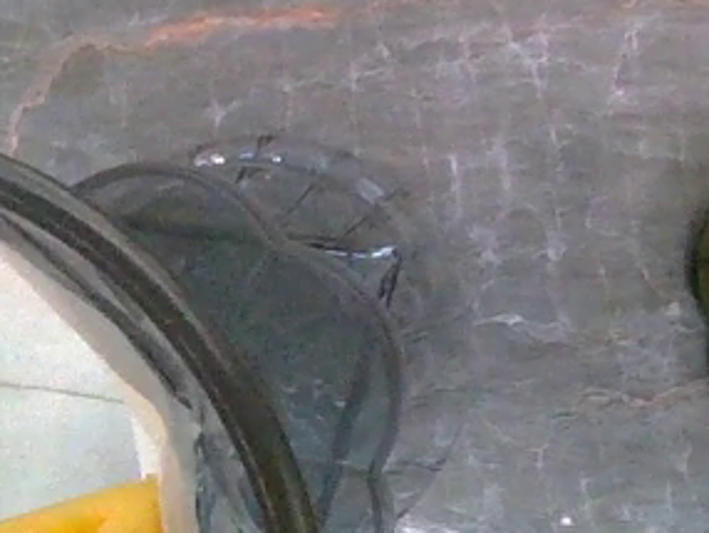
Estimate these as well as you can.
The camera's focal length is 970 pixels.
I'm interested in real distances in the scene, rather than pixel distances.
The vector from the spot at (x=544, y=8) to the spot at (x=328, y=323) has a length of 12.7 centimetres.
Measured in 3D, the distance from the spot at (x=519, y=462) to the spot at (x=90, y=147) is 14.9 centimetres.
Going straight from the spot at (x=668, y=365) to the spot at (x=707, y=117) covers 6.7 centimetres.
